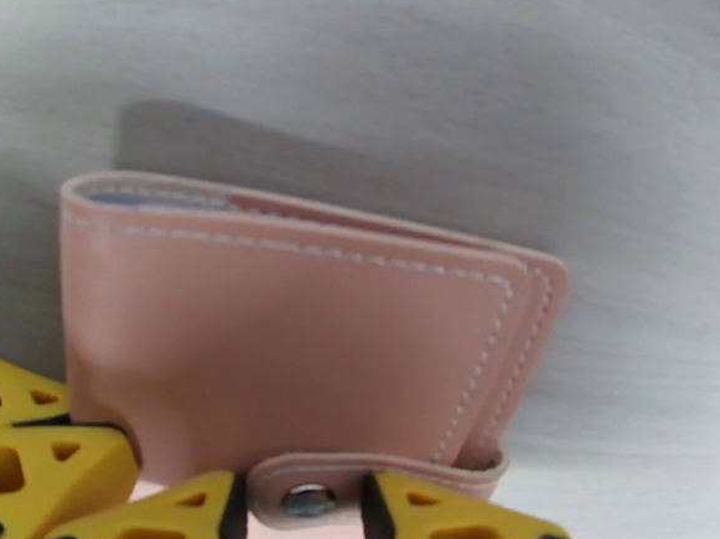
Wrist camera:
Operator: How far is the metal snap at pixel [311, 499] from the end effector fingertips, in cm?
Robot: Distance from the claw tips to the metal snap at pixel [311, 499] is estimated at 0.7 cm.
